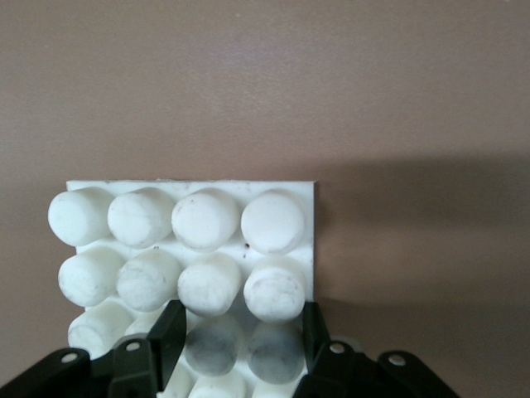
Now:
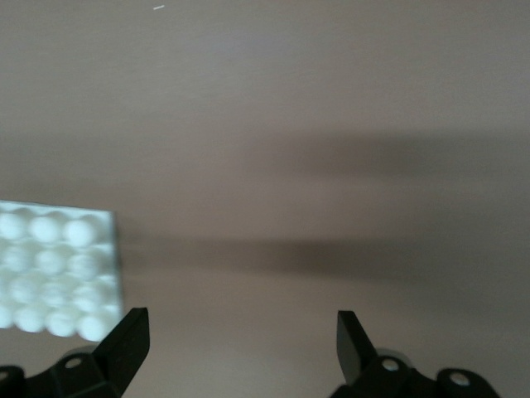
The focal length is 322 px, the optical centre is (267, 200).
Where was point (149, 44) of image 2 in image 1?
out of view
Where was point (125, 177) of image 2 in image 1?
[230, 120]
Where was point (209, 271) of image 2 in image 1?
[382, 288]
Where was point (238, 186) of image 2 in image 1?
[453, 111]
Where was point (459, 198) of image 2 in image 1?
out of view
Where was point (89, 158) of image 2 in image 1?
[169, 94]
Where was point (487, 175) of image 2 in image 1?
out of view
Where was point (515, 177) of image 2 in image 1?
out of view
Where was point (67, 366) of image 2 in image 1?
on the gripper
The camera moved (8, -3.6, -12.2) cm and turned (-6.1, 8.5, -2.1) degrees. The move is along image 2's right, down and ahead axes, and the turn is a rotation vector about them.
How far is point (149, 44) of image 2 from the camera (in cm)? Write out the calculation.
Match in image 1: out of view, so can't triangulate
Depth ≈ 23.4 cm
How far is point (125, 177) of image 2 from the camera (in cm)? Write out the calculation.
Match in image 1: (230, 120)
Lens distortion: small
Corrected for the turn = (230, 120) rotated by (6.1, -8.5, 2.1) degrees = (182, 77)
Shift in y = 77 − 177 = -100 px
Pixels from centre = 77 − 200 = -123 px
Depth = (focal length × move down − pixels from centre × move ahead) ÷ shift = (322 × (-3.6) − (-123) × (-12.2)) ÷ (-100) = (-1159.2 − 1500.6) ÷ (-100) = -2659.8 ÷ (-100) = 26.6 cm
